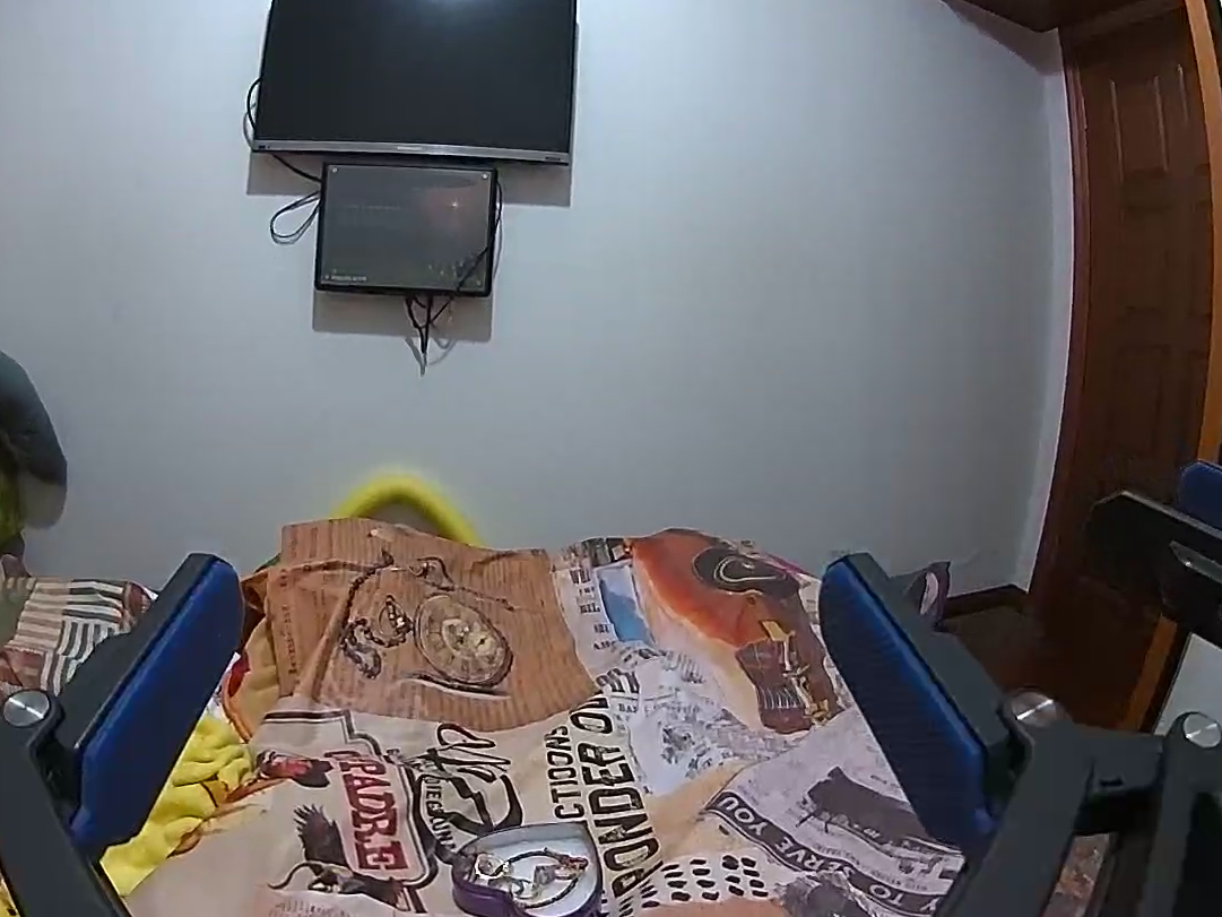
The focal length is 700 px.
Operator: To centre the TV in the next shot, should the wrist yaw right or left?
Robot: left
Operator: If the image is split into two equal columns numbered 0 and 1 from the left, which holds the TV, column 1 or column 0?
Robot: column 0
